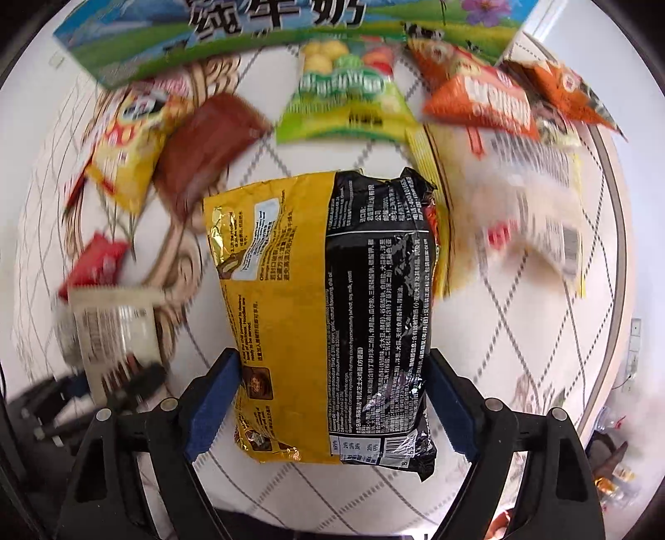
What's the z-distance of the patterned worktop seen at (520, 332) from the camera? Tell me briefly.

That's 11.3 cm.

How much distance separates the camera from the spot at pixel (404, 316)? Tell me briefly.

I'd estimate 8.5 cm.

